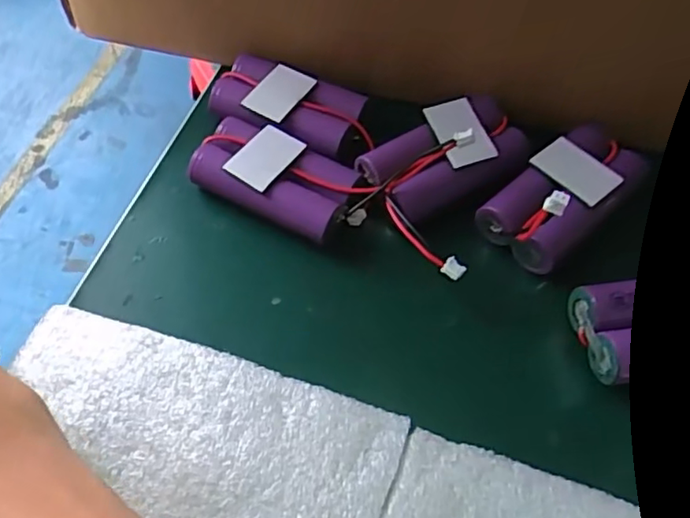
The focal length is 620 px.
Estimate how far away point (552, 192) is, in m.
0.23
